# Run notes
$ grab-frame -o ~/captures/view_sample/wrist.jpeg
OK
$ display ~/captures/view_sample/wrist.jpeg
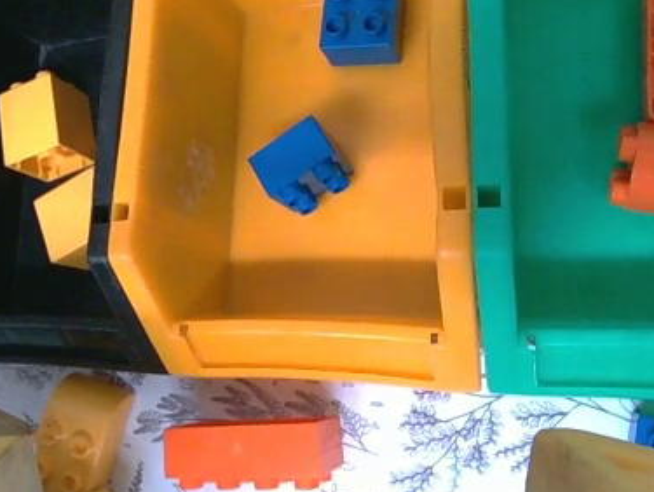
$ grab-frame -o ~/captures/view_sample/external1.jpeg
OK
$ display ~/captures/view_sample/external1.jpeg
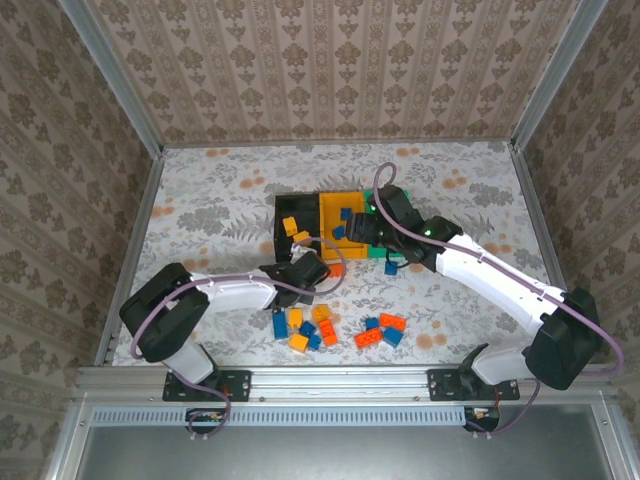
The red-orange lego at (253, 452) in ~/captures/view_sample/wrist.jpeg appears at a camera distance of 25.6 centimetres.
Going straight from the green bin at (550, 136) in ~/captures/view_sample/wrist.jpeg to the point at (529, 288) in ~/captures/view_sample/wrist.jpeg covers 6.0 centimetres.
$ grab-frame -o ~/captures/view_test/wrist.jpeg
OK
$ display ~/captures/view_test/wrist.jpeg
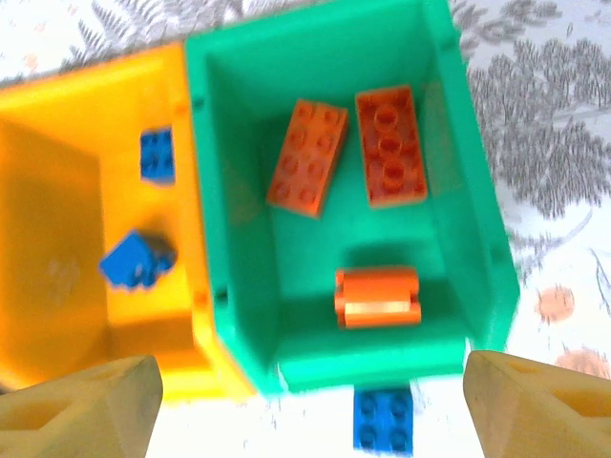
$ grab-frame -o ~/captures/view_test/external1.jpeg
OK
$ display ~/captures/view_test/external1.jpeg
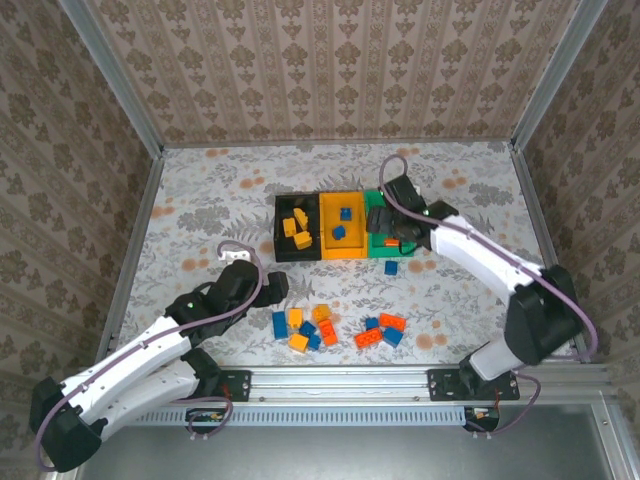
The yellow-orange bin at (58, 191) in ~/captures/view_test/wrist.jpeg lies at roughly 22.7 centimetres from the camera.
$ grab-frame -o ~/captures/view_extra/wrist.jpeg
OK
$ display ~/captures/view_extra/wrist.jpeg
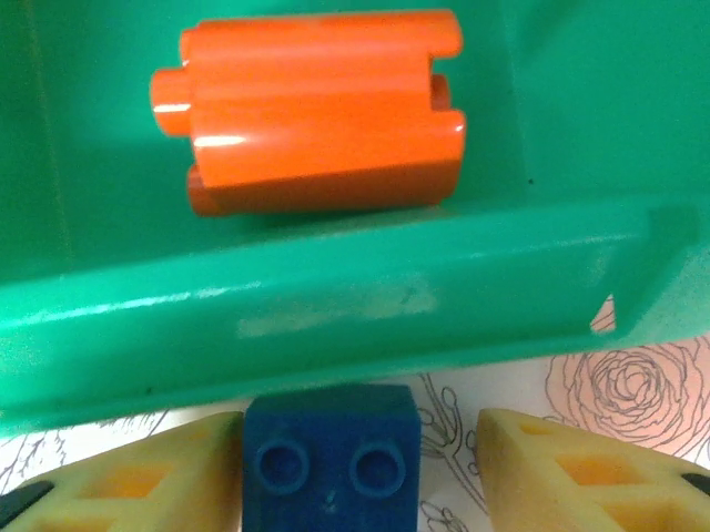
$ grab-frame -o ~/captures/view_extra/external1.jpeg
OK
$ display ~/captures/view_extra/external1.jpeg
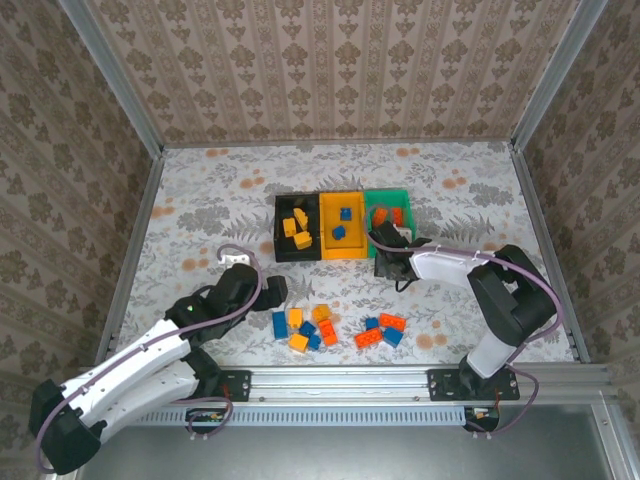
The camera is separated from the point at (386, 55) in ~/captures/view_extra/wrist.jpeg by 5.9 centimetres.
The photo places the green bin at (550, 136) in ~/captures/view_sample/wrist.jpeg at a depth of 27.0 centimetres.
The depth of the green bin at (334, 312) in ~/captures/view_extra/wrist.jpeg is 5.3 centimetres.
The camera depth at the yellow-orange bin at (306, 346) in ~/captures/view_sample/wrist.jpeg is 24.4 centimetres.
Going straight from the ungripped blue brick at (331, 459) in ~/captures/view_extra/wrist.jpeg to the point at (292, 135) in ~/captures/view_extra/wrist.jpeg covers 5.3 centimetres.
